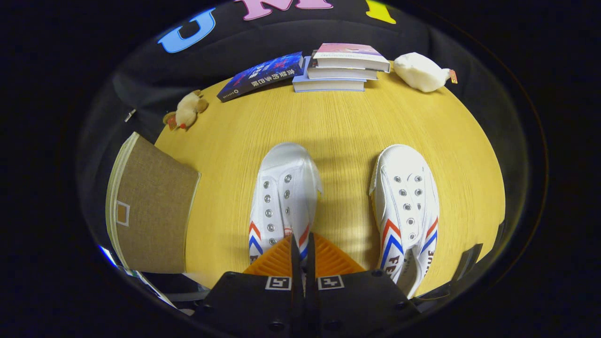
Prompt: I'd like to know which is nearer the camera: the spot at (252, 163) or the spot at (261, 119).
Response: The spot at (252, 163)

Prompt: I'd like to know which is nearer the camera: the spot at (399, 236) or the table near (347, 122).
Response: The spot at (399, 236)

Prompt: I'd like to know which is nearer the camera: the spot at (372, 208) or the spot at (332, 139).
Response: The spot at (372, 208)

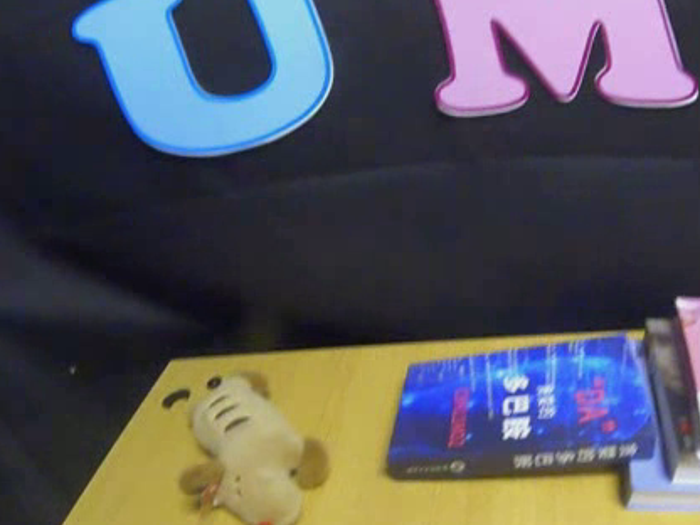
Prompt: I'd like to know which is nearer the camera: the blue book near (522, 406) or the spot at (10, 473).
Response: The blue book near (522, 406)

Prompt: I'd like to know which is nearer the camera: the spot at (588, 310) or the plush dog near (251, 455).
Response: The plush dog near (251, 455)

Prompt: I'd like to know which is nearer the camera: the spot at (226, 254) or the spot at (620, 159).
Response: The spot at (620, 159)

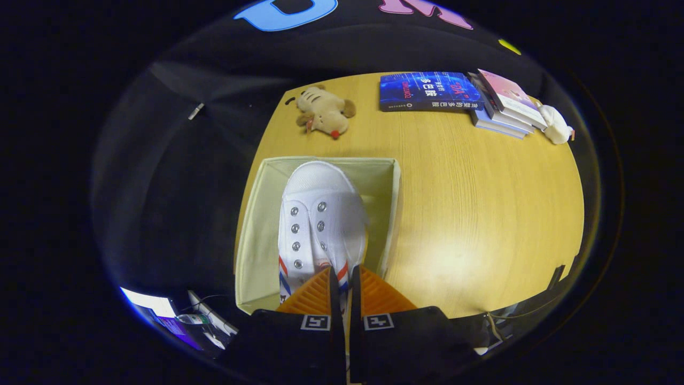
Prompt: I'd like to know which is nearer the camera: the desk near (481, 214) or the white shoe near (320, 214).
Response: The white shoe

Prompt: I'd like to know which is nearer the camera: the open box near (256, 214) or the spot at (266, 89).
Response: The open box near (256, 214)

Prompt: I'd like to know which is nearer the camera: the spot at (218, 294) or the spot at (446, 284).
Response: The spot at (446, 284)

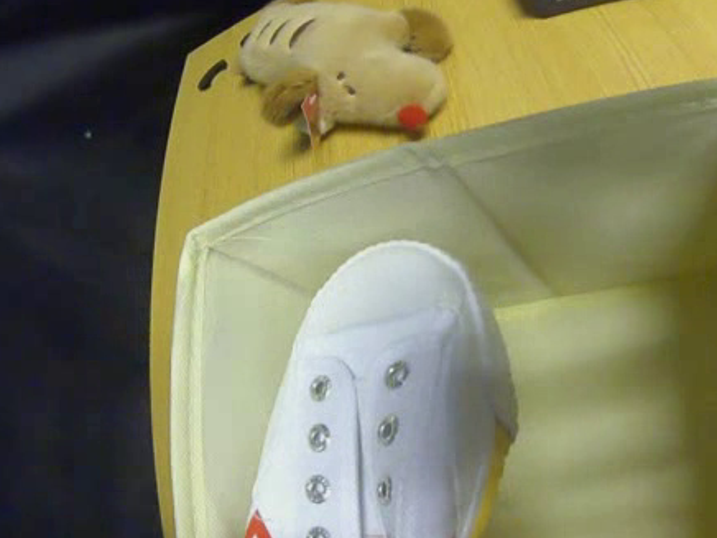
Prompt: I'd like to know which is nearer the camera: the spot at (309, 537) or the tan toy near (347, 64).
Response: The spot at (309, 537)

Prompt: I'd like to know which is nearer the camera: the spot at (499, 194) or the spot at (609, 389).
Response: The spot at (499, 194)

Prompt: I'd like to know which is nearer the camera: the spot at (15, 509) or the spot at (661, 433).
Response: The spot at (661, 433)

